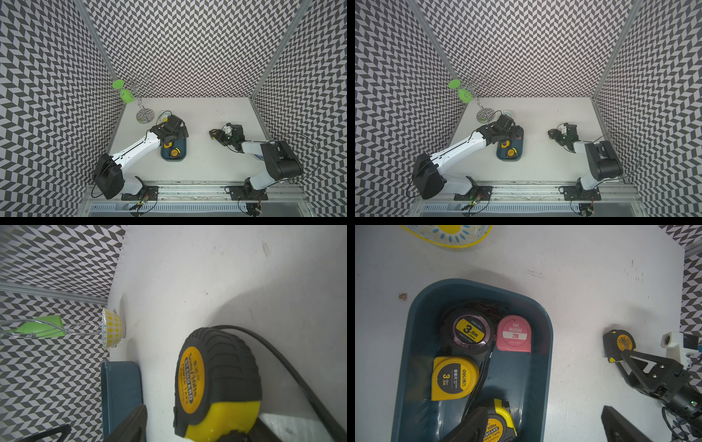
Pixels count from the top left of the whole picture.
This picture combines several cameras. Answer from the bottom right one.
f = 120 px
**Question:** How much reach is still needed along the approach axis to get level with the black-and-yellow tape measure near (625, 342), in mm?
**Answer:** 204 millimetres.

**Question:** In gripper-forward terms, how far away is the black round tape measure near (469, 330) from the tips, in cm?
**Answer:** 9.2 centimetres.

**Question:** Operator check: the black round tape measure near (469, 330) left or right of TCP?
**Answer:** Left.

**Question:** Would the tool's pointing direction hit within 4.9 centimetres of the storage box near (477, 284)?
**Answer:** No.

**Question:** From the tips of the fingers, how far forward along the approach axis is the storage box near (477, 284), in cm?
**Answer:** 9.7 centimetres.

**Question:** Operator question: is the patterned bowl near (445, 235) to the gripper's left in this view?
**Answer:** Yes.

